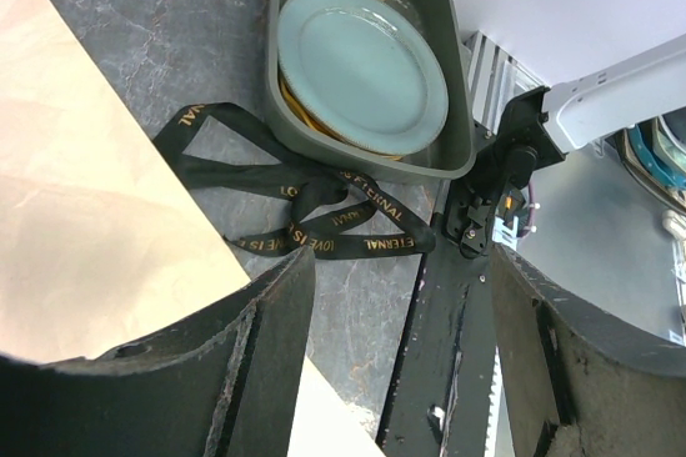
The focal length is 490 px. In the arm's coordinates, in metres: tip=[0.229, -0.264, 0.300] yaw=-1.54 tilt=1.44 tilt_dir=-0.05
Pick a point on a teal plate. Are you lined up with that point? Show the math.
Teal plate: pixel (359, 66)
Spot straight below the gripper: (195, 388)
Offset right in the image ~ 0.101 m
Offset up in the image ~ 0.352 m
Image right, in the arm's axes = (cos(yaw), sin(yaw)) = (cos(-1.54), sin(-1.54)) = (0.031, -1.000)
Image up, in the arm's axes = (-sin(yaw), cos(yaw)) = (1.000, 0.031)
Move = offset right * image right + offset up * image up = 0.101 * (0.031, -1.000) + 0.352 * (1.000, 0.031) = (0.355, -0.090) m
Goal = tip + move = (0.229, -0.264) + (0.355, -0.090) = (0.584, -0.354) m
Length of the move = sqrt(0.355**2 + (-0.090)**2) = 0.366 m
Lined up (within 0.02 m)? 0.366 >= 0.02, so no
